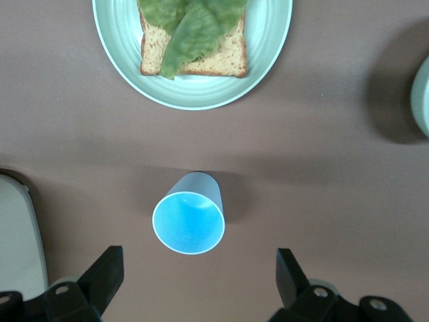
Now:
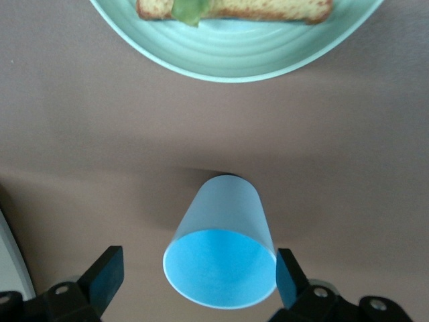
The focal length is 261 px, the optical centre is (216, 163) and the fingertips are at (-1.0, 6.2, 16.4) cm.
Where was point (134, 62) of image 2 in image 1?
[136, 99]
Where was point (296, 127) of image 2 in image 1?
[238, 138]
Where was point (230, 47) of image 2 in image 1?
[194, 90]
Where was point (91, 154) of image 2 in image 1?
[103, 160]
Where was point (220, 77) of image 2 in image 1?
[189, 107]
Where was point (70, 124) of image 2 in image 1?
[90, 139]
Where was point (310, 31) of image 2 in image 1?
[239, 81]
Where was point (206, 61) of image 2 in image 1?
[180, 98]
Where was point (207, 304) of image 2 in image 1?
[184, 252]
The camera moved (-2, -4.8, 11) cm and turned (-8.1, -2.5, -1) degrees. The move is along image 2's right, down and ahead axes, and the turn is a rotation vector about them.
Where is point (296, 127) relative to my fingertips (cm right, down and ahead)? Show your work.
Match in image 1: (238, 138)
Lens distortion: small
Without the rotation = (238, 138) rotated by (8.1, 2.5, 1) degrees = (251, 100)
Parallax in x = 251 - 296 = -45 px
Pixels from centre = 251 - 216 = 35 px
Depth = (focal length * move right - pixels from centre * move ahead) / parallax = (261 * (-2) - 35 * 11) / (-45) = (-522 - 385) / (-45) = -907 / (-45) = 20.2 cm
Right of the camera = (x - centre x) * depth / focal length = (296 - 216) * 20.2 / 261 = 6.2 cm
Down from the camera = (y - centre y) * depth / focal length = (127 - 163) * 20.2 / 261 = -2.8 cm
From the fingertips = (right, down, depth) - fingertips = (6.2, -2.8, 20.2) - (-1.0, 6.2, 16.4) = (7.2, -9.0, 3.8) cm
Would closing now pinch that exact spot? no
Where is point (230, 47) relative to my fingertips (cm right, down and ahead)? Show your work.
Match in image 1: (194, 90)
Lens distortion: small
Without the rotation = (194, 90) rotated by (8.1, 2.5, 1) degrees = (206, 48)
Parallax in x = 206 - 230 = -24 px
Pixels from centre = 206 - 216 = -10 px
Depth = (focal length * move right - pixels from centre * move ahead) / parallax = (261 * (-2) - (-10) * 11) / (-24) = (-522 - (-110)) / (-24) = -412 / (-24) = 17.2 cm
Right of the camera = (x - centre x) * depth / focal length = (230 - 216) * 17.2 / 261 = 0.9 cm
Down from the camera = (y - centre y) * depth / focal length = (47 - 163) * 17.2 / 261 = -7.6 cm
From the fingertips = (right, down, depth) - fingertips = (0.9, -7.6, 17.2) - (-1.0, 6.2, 16.4) = (1.9, -13.8, 0.8) cm
Would closing now pinch that exact spot? no
